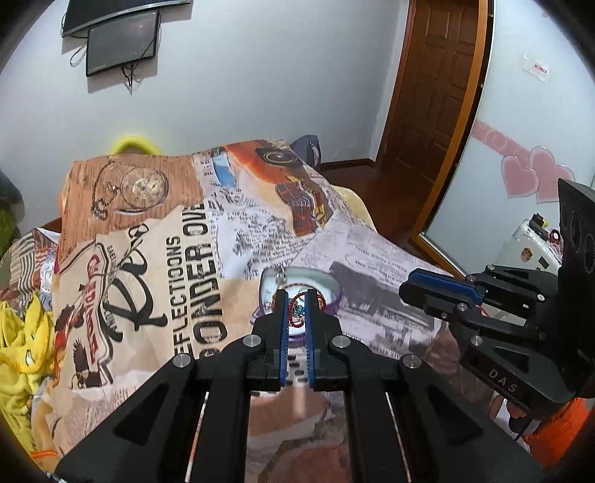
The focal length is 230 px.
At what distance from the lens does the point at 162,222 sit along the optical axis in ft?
1.09

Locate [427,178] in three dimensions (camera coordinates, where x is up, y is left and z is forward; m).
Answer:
(0.506, -1.078, 1.646)

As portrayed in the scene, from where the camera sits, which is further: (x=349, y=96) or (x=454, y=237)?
(x=349, y=96)

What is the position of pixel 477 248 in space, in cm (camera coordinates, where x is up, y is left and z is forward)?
(-4.9, -95.1, 93.8)

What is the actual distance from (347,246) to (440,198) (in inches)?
40.37

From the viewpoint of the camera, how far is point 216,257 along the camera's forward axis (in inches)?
12.28

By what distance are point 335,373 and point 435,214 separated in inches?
52.76

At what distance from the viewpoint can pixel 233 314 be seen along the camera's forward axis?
262 mm

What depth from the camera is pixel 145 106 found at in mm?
870

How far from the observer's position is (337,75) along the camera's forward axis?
1363 mm

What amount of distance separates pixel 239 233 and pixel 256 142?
50.1 cm

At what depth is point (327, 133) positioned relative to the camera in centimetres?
169.1

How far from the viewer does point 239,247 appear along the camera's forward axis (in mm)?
326

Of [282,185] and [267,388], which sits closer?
[267,388]

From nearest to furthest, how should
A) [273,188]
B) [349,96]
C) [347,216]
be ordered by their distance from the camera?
1. [347,216]
2. [273,188]
3. [349,96]

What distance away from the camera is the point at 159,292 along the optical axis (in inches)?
10.04

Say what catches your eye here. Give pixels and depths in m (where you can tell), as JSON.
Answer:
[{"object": "heart-shaped tin", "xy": [331, 283], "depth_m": 0.274}, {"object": "printed blanket", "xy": [179, 238], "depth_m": 0.317}, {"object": "red cord bracelet", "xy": [298, 305]}]

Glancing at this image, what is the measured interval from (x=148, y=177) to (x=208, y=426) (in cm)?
58.9
